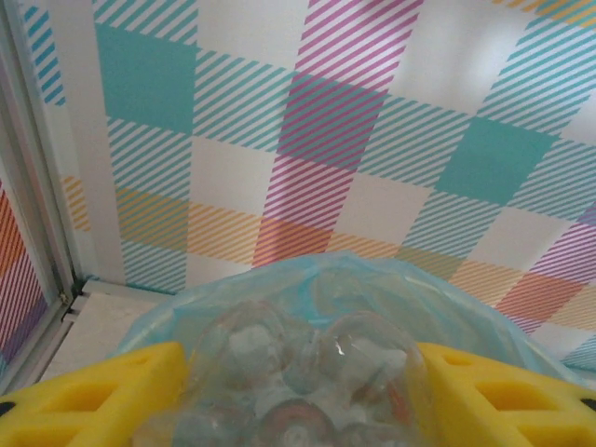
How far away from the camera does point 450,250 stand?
456 millimetres

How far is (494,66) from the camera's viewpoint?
0.313 metres

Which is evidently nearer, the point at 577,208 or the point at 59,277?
the point at 577,208

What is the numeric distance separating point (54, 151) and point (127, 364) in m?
0.404

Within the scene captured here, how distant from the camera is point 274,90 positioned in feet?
1.113

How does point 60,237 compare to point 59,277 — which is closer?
point 60,237

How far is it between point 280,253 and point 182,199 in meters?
0.140

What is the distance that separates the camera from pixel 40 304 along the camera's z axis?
491 millimetres

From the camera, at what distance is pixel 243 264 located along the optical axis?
492mm

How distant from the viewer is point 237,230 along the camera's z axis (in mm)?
455

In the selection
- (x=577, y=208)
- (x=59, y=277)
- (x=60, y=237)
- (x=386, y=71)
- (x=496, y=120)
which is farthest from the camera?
(x=59, y=277)

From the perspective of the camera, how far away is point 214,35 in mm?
311

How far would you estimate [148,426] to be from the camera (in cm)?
7.1

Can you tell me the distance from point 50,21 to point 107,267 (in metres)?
0.315

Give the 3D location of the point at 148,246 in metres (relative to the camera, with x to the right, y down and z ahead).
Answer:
(-0.190, 0.028, 0.481)

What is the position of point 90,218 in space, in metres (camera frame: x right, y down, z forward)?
(-0.254, -0.008, 0.456)

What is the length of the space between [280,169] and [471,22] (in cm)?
21.5
